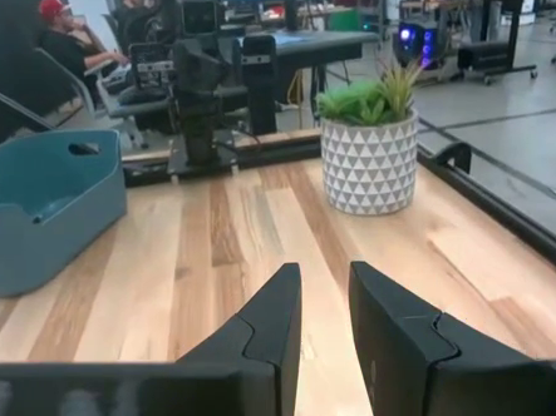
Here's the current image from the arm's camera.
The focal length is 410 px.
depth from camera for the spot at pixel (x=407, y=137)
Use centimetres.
51.2 centimetres
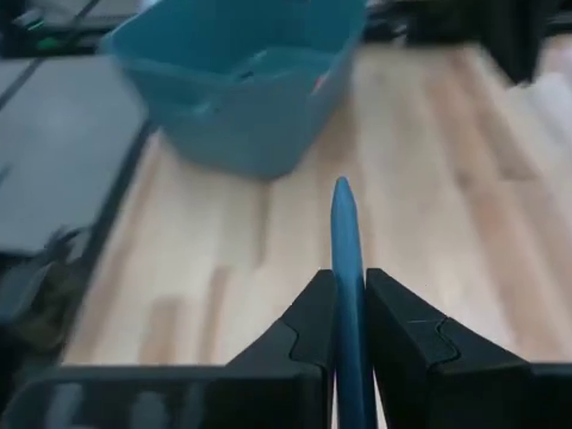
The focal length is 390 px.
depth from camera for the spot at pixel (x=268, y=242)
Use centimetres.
34.0 centimetres
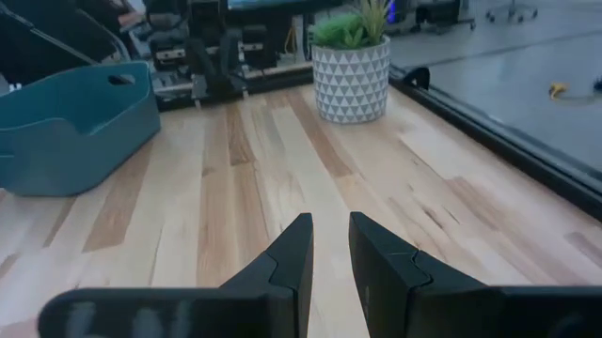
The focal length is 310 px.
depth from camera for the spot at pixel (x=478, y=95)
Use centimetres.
271.7 centimetres
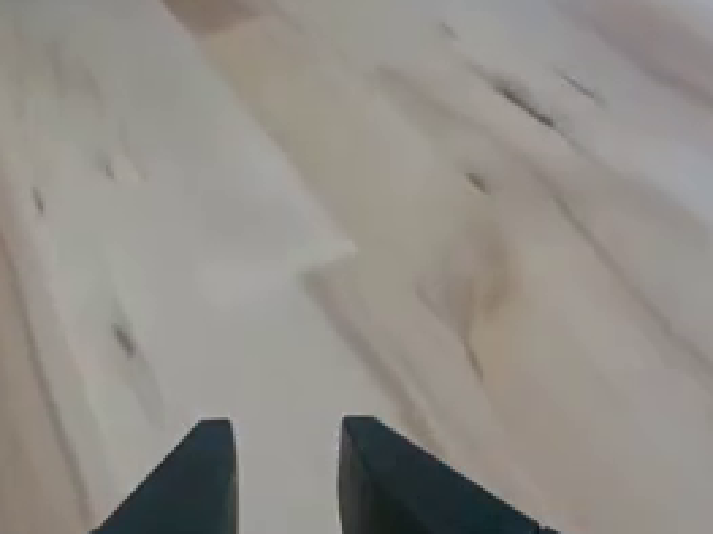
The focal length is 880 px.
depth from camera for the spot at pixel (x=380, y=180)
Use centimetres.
28.7 centimetres
